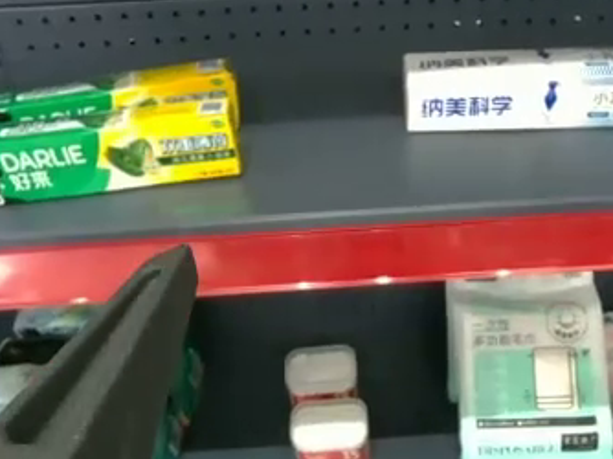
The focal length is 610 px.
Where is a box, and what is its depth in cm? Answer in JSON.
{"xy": [520, 89], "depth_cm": 44.2}
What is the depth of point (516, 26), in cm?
61.0
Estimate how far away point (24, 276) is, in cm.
38.6
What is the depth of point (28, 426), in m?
0.088
